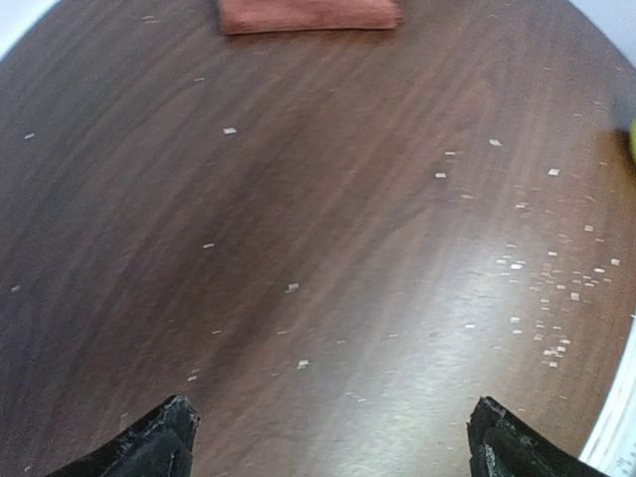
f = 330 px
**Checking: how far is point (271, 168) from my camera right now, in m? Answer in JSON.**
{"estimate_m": 0.212}

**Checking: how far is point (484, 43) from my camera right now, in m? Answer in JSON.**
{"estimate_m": 0.264}

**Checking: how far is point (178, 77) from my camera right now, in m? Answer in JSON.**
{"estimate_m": 0.213}

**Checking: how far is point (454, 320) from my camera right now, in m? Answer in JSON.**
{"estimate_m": 0.214}

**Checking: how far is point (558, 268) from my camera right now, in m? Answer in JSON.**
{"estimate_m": 0.235}

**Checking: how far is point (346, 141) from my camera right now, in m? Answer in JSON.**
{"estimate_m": 0.222}

